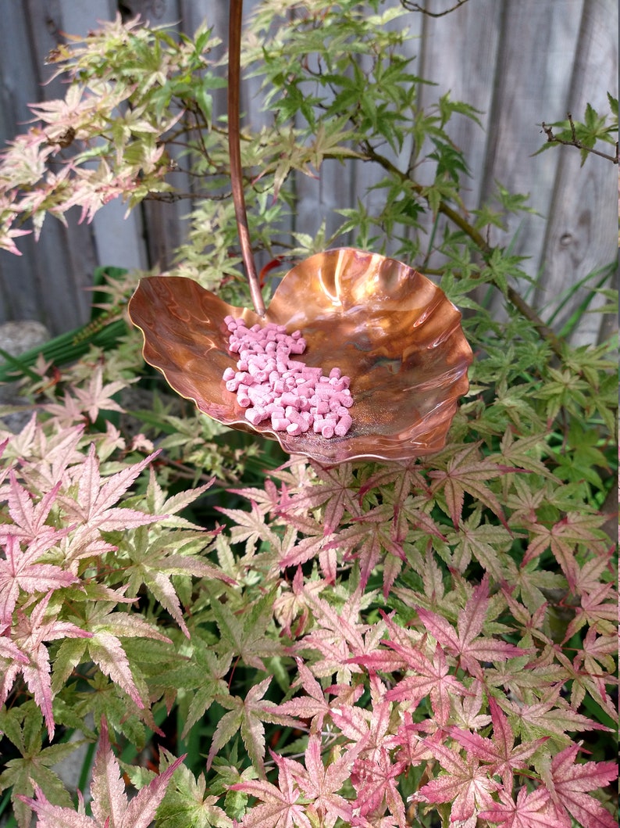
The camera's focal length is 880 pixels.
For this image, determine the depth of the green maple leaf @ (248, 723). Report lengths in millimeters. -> 407 mm.
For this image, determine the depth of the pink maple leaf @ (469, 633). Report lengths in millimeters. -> 407 mm.
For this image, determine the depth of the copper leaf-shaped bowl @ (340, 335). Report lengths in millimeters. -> 482 mm.
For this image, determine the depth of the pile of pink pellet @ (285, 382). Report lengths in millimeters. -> 445 mm.
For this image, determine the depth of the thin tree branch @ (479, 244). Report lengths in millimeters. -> 612 mm.
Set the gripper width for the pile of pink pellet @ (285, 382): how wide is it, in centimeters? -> roughly 5.0 cm
